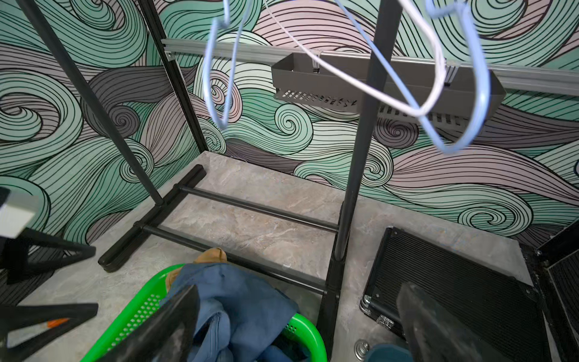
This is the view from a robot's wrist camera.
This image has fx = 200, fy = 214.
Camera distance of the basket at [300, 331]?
35.7 centimeters
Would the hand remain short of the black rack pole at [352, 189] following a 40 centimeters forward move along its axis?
no
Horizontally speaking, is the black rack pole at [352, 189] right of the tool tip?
yes
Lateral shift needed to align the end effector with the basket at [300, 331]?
right by 0.8 centimeters
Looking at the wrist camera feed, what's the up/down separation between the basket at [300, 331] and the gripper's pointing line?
down by 29.4 centimeters
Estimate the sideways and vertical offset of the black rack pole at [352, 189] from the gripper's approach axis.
right by 9.5 centimeters, down by 7.8 centimeters
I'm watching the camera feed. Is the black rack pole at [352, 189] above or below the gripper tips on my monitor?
above
